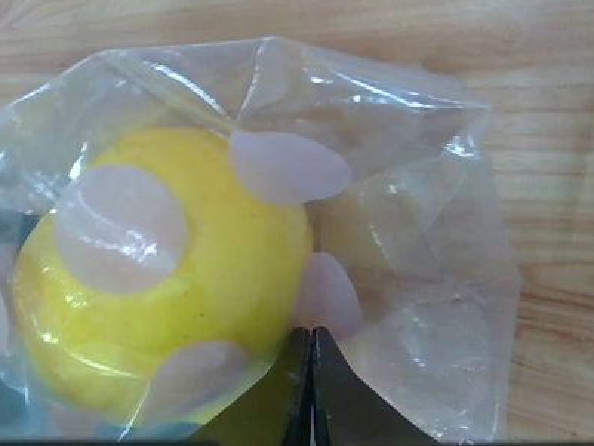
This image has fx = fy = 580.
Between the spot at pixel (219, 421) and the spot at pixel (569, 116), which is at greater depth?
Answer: spot at pixel (569, 116)
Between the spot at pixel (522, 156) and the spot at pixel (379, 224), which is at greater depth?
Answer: spot at pixel (379, 224)
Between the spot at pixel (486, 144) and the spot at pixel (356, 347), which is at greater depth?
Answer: spot at pixel (356, 347)
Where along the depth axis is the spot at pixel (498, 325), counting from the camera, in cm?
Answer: 13.7
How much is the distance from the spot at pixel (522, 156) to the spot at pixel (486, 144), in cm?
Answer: 0.8
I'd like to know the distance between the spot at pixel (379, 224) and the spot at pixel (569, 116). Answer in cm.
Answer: 5.1
